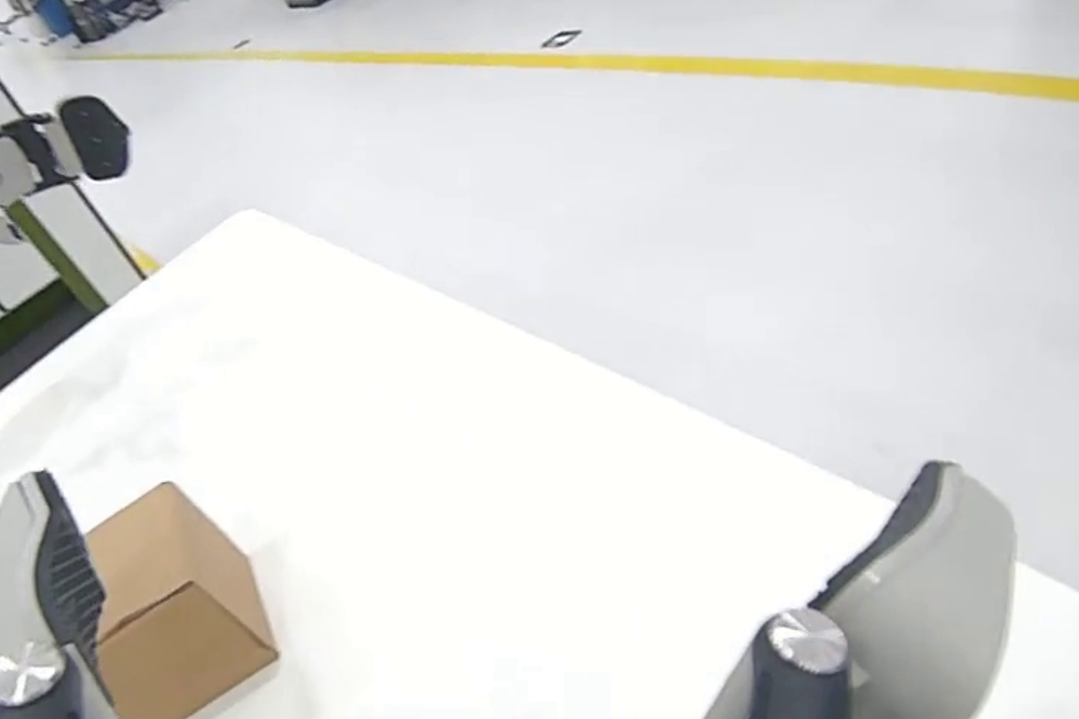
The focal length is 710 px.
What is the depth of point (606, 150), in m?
1.77
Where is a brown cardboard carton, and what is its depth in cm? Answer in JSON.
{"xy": [182, 619], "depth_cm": 33.9}
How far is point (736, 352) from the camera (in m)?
1.20
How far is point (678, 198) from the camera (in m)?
1.54
